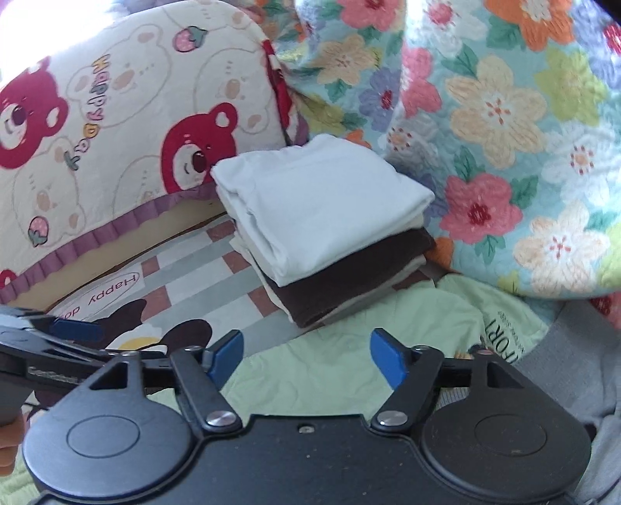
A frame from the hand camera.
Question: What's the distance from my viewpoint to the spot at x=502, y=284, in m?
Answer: Maybe 0.350 m.

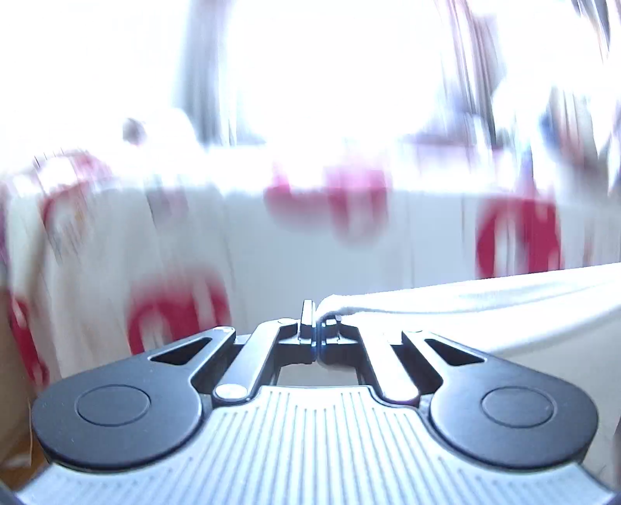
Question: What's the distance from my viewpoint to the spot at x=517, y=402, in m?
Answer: Maybe 0.051 m.

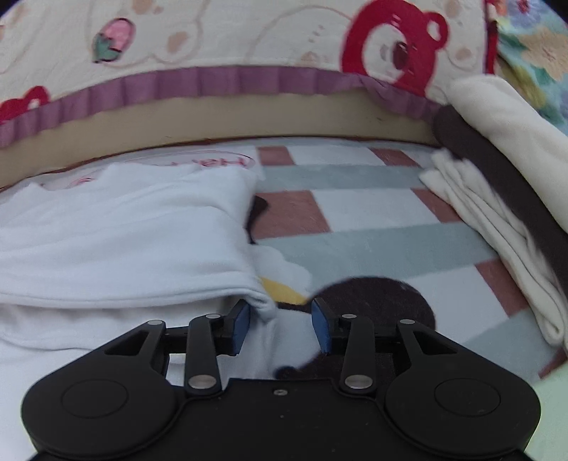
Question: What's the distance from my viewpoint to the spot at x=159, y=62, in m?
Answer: Maybe 0.277 m.

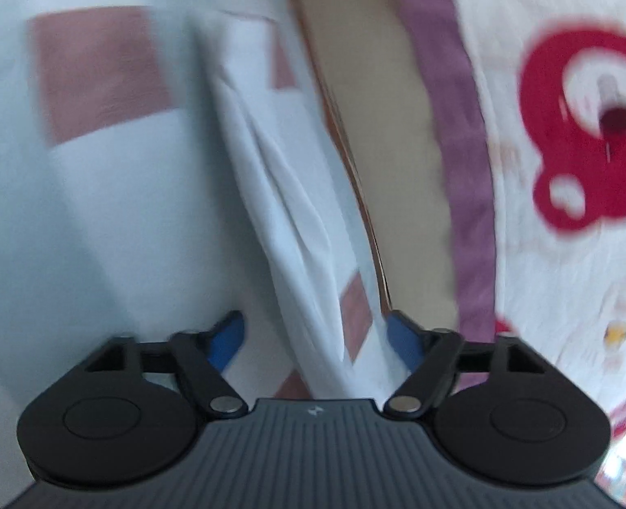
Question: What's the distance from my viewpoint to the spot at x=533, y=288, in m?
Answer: Maybe 0.269 m.

